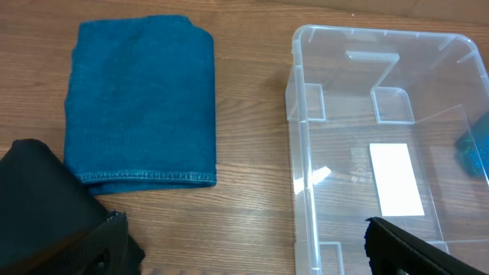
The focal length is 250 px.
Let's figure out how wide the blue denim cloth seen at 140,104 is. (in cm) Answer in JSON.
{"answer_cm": 22.4}
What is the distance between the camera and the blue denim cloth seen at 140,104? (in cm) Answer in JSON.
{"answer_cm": 37.0}
